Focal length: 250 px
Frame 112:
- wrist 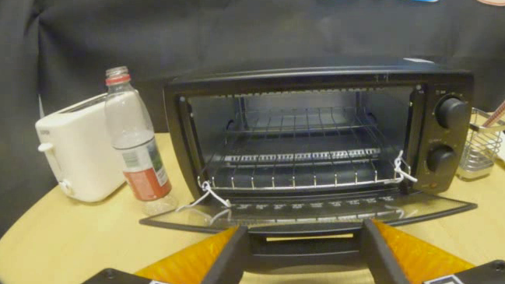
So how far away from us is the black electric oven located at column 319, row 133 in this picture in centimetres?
48.6
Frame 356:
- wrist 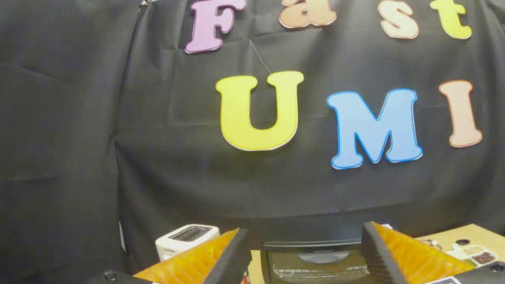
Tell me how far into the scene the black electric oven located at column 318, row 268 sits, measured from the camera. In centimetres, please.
54.7
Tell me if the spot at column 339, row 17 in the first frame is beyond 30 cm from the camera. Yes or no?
yes
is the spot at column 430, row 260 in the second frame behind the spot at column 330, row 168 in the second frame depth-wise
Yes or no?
no
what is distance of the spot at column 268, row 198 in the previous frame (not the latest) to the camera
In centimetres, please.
33.5
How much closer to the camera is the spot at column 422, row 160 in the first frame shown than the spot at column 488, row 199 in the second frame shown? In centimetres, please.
46.7
